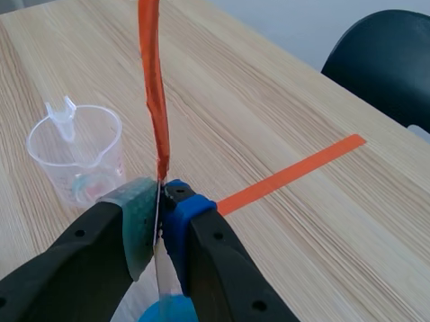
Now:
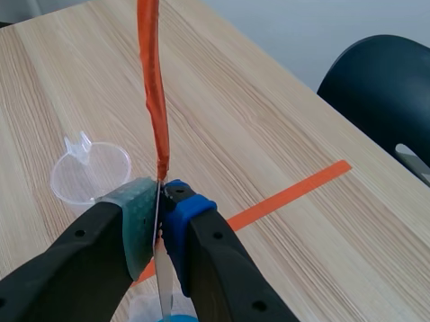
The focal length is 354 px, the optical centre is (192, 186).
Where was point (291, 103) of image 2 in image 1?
[294, 82]
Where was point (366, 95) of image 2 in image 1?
[373, 74]
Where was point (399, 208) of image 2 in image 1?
[424, 180]
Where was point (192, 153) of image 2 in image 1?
[189, 130]
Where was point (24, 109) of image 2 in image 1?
[5, 91]
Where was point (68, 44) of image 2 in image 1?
[55, 32]
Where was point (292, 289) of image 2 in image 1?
[313, 267]
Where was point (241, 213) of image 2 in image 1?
[247, 189]
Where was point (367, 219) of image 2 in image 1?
[390, 191]
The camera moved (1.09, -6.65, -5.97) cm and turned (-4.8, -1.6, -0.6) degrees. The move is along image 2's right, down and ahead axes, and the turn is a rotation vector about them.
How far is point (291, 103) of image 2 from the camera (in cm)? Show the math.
In image 1: (294, 82)
Lens distortion: small
Corrected for the turn = (294, 82) rotated by (4.8, 1.6, 0.6) degrees = (309, 49)
Shift in y = 49 - 103 = -54 px
Pixels from centre = 49 - 186 = -137 px
Depth = (focal length · move down - pixels from centre · move ahead) / shift = (354 · (-6.65) - (-137) · (-5.97)) / (-54) = (-2354.1 - 817.89) / (-54) = -3171.99 / (-54) = 58.7 cm
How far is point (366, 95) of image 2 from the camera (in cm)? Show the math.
In image 1: (373, 74)
Lens distortion: small
Corrected for the turn = (373, 74) rotated by (4.8, 1.6, 0.6) degrees = (393, 40)
Shift in y = 40 - 95 = -55 px
Pixels from centre = 40 - 186 = -146 px
Depth = (focal length · move down - pixels from centre · move ahead) / shift = (354 · (-6.65) - (-146) · (-5.97)) / (-55) = (-2354.1 - 871.62) / (-55) = -3225.72 / (-55) = 58.6 cm
